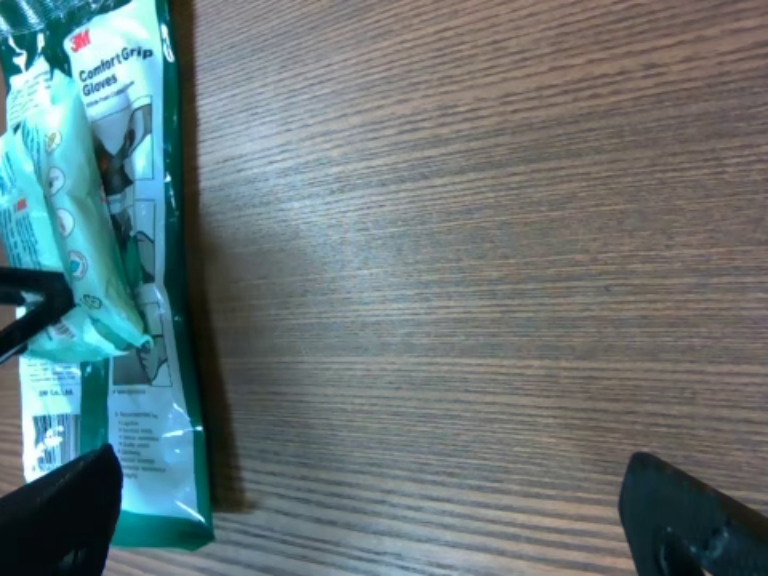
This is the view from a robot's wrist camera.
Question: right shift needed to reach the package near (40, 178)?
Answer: Nope.

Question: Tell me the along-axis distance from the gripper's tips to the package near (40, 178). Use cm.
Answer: Roughly 16.2 centimetres.

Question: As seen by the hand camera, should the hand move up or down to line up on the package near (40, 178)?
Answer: Up.

